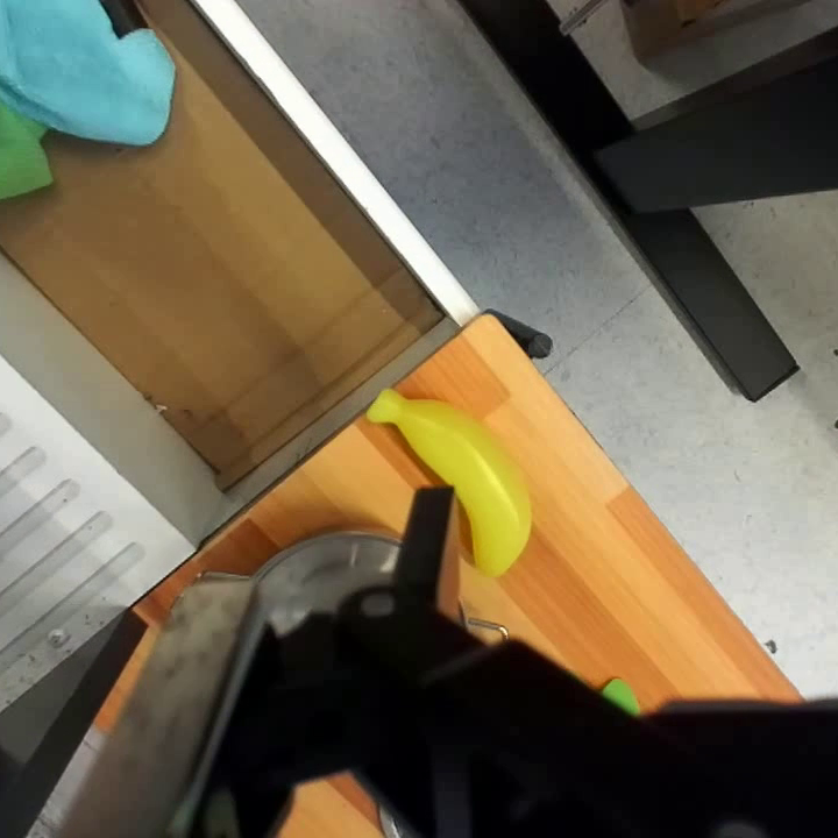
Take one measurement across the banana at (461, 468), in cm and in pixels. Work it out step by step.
Real size: about 8.0 cm
Opposite edges: (411, 399), (523, 552)
Size in the image = sqrt((523 - 411)^2 + (552 - 399)^2) = 190 px
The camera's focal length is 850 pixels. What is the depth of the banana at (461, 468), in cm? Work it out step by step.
Distance from the camera = focal length * real size / size in the image = 850 * 8.0 / 190 = 35.8 cm
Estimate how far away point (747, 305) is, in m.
0.986
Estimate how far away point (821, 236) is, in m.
1.022
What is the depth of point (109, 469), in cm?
34.0
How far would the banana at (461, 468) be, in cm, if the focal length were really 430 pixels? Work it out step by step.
Distance from the camera = focal length * real size / size in the image = 430 * 8.0 / 190 = 18.1 cm
